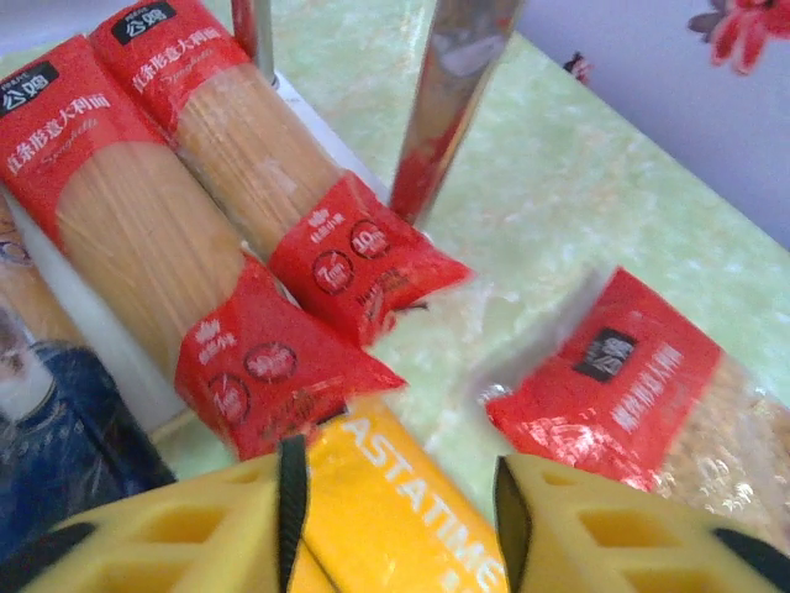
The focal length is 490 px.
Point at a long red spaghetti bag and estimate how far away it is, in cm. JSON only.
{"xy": [262, 371], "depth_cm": 19.2}
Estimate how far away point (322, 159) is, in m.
0.259
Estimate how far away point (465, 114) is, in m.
0.200
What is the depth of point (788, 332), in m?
0.403
